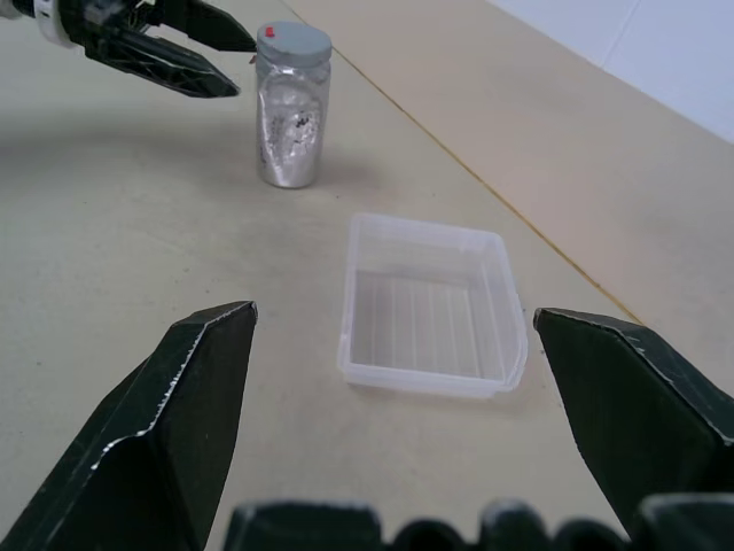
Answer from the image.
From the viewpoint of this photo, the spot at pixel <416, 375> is 240 mm away.
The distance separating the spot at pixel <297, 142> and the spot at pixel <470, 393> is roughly 205 mm.
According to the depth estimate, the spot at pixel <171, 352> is 70 mm from the camera.
